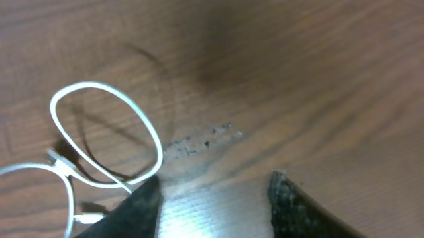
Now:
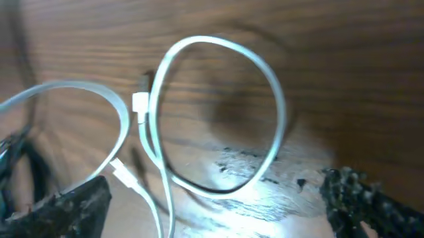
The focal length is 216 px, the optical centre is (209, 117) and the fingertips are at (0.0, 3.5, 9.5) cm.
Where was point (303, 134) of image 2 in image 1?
[196, 119]
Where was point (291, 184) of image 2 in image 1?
[203, 148]
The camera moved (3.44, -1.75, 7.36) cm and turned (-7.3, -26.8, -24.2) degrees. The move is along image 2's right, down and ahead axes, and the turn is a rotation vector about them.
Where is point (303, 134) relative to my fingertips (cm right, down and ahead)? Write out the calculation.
Same point in image 1: (196, 119)
Lens distortion: small
With the camera's turn undone = (196, 119) rotated by (7.3, 26.8, 24.2) degrees = (306, 107)
Disparity in y = 107 - 134 = -27 px
Pixels from centre = 107 - 117 = -10 px
Depth = (focal length * move down - pixels from centre * move ahead) / disparity = (216 * (-1.75) - (-10) * 7.36) / (-27) = (-378 - (-73.6)) / (-27) = -304.4 / (-27) = 11.3 cm
Right of the camera = (x - centre x) * depth / focal length = (303 - 209) * 11.3 / 216 = 4.9 cm
Down from the camera = (y - centre y) * depth / focal length = (134 - 117) * 11.3 / 216 = 0.9 cm
Offset = (right, down, depth) - fingertips = (4.9, 0.9, 11.3) - (0.0, 3.5, 9.5) = (4.9, -2.6, 1.8) cm
Between the fingers? no
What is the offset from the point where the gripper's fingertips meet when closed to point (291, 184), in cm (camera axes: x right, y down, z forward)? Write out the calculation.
Same point in image 1: (203, 148)
Lens distortion: small
With the camera's turn undone = (203, 148) rotated by (7.3, 26.8, 24.2) degrees = (299, 139)
Disparity in y = 139 - 184 = -45 px
Pixels from centre = 139 - 117 = 22 px
Depth = (focal length * move down - pixels from centre * move ahead) / disparity = (216 * (-1.75) - 22 * 7.36) / (-45) = (-378 - 161.92) / (-45) = -539.92 / (-45) = 12.0 cm
Right of the camera = (x - centre x) * depth / focal length = (291 - 209) * 12.0 / 216 = 4.6 cm
Down from the camera = (y - centre y) * depth / focal length = (184 - 117) * 12.0 / 216 = 3.7 cm
Offset = (right, down, depth) - fingertips = (4.6, 3.7, 12.0) - (0.0, 3.5, 9.5) = (4.6, 0.2, 2.5) cm
Between the fingers? no
